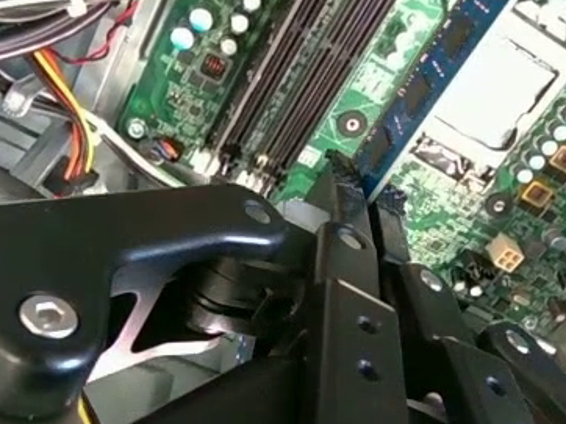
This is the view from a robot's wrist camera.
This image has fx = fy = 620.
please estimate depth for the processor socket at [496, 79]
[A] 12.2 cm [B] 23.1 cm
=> [B]
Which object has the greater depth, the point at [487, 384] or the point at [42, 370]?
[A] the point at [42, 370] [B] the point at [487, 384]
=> [B]
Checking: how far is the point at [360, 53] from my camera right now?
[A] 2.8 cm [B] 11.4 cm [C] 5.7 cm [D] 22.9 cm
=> [D]
